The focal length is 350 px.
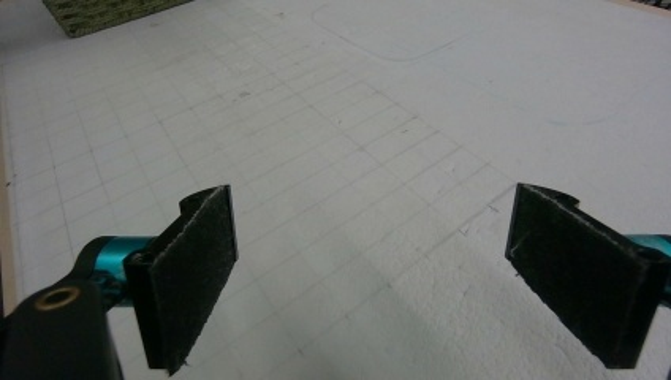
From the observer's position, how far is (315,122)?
0.24m

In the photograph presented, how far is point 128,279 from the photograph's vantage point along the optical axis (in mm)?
62

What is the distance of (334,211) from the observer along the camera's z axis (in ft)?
0.61

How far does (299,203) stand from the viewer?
19.0cm

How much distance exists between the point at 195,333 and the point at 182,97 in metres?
0.23

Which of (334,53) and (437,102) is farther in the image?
(334,53)

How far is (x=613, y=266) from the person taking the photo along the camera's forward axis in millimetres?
66

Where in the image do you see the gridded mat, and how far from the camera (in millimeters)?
[356,159], 210 millimeters

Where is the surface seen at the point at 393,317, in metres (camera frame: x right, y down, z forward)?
(0.025, 0.054, 0.146)

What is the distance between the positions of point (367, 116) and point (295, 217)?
9.4cm

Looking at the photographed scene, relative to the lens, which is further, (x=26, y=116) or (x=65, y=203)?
(x=26, y=116)

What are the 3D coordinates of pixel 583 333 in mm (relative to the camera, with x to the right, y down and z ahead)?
(54, 31, 74)

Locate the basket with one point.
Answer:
[102, 11]

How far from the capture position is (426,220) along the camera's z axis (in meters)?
0.18

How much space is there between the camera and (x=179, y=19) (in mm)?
368

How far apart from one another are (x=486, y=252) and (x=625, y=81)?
18.8cm

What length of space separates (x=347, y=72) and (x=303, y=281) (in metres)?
0.18

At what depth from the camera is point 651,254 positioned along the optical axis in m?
0.06

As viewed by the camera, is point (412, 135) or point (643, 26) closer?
point (412, 135)
